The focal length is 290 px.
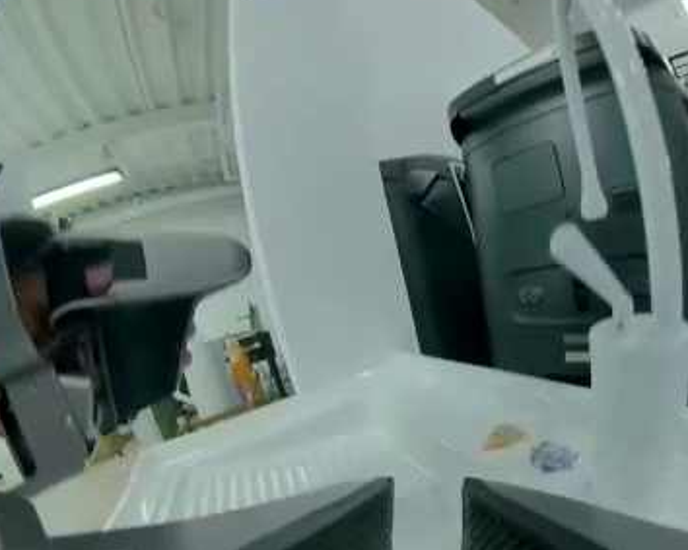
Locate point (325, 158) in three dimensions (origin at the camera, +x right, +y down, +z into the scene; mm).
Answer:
(-37, -204, 531)

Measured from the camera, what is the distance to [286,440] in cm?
38.5

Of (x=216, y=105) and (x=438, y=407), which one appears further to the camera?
(x=216, y=105)

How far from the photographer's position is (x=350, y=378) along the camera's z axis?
0.488 m

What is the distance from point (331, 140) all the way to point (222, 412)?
0.850m

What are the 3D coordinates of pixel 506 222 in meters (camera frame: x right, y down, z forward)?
(0.348, -0.130, 0.589)

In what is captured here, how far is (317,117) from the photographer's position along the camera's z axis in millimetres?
535

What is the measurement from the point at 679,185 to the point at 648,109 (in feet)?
1.544

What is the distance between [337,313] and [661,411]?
458mm

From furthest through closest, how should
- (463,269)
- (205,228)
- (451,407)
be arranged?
(205,228) > (463,269) > (451,407)

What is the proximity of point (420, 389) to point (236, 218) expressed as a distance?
3.981 meters

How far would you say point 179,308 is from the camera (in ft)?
0.557

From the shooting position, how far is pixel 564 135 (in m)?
0.448

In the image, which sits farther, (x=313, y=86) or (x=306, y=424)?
(x=313, y=86)

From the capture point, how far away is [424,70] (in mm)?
1741

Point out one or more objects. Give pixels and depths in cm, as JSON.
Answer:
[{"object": "white curved tap", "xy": [653, 175], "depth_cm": 8.2}]

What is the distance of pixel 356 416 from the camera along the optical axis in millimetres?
406

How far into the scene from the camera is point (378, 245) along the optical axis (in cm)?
54.2
